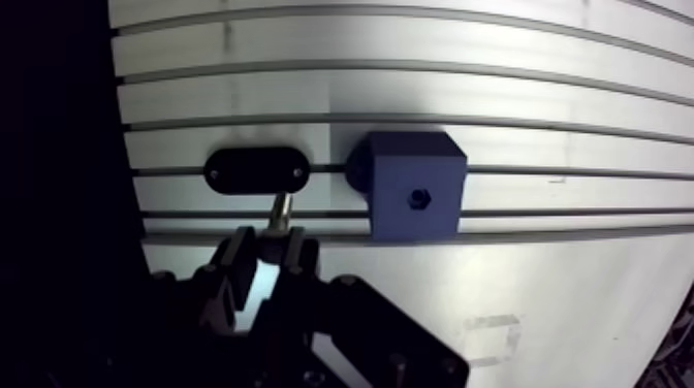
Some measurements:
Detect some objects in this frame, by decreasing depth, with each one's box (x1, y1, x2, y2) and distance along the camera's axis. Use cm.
1. black oval plate: [203, 148, 310, 195]; 36.4 cm
2. blue plastic block: [347, 132, 467, 241]; 31.2 cm

